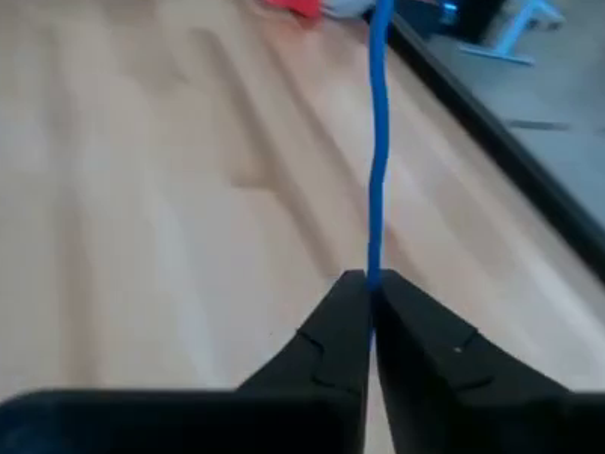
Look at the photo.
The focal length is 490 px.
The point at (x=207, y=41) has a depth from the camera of 14.8 inches.
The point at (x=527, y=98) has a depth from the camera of 107.4 inches.
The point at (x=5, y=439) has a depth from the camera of 1.4 inches.
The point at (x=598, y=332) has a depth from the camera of 11.2 inches.
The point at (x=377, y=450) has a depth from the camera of 7.6 inches.
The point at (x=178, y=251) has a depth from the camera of 9.0 inches.
